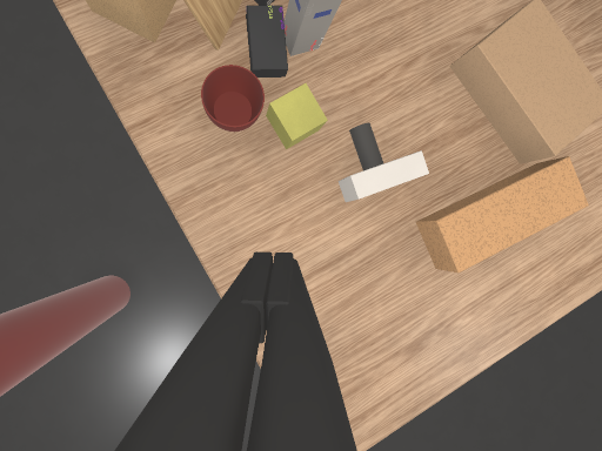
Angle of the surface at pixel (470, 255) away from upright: 90°
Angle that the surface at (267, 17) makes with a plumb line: 90°
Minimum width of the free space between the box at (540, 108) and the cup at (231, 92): 19.1 cm
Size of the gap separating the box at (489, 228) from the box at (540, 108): 0.7 cm
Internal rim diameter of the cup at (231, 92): 4.7 cm
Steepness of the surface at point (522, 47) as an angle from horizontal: 0°
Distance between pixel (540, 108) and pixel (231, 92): 27.5 cm
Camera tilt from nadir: 10°
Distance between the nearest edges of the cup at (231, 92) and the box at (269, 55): 1.1 cm
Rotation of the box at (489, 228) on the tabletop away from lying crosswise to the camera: 24°
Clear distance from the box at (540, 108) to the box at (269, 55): 16.3 cm
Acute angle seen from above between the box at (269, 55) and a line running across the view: 85°
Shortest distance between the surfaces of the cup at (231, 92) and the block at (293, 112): 0.5 cm
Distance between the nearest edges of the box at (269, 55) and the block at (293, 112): 2.1 cm
